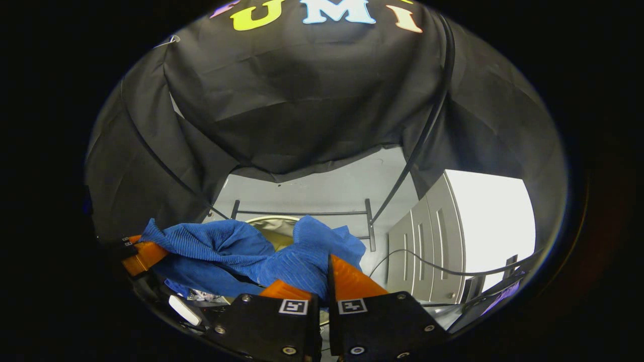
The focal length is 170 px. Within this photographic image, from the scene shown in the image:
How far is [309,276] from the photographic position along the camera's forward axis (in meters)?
0.097

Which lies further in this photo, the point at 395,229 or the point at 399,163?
the point at 399,163

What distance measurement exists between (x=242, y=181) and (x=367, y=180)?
88.6cm

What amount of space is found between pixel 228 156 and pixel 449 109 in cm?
124.1

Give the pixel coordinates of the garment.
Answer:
(221,252)

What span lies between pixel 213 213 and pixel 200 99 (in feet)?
2.560

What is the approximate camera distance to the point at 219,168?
0.775 meters

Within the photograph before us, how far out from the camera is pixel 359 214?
938mm

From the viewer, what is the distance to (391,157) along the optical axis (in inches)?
44.03

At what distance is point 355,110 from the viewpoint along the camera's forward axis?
66.9 cm

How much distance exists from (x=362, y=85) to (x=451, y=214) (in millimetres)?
634

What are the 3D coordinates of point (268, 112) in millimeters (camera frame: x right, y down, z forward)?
(-238, -356, 609)

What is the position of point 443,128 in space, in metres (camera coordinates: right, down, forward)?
(0.686, -0.362, 0.675)

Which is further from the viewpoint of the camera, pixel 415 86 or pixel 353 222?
pixel 353 222

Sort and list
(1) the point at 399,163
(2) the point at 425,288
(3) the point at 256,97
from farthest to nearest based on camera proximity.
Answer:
(1) the point at 399,163 > (3) the point at 256,97 > (2) the point at 425,288

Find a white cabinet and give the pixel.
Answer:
(483, 221)

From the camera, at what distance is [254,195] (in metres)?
1.008

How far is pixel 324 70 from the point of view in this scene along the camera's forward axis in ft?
1.565

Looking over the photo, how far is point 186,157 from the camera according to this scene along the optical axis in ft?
1.782
